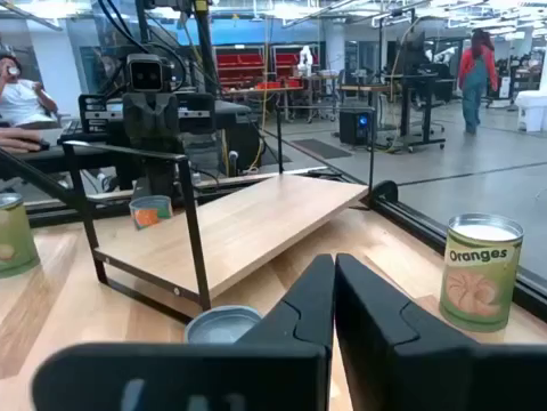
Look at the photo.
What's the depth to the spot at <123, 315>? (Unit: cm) about 38.7 cm
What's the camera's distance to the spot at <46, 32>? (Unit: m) about 3.297 m
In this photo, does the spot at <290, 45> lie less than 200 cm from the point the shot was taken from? no
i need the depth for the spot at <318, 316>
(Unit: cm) about 6.6 cm
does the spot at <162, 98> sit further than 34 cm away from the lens yes
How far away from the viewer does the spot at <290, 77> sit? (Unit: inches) about 169.4 in
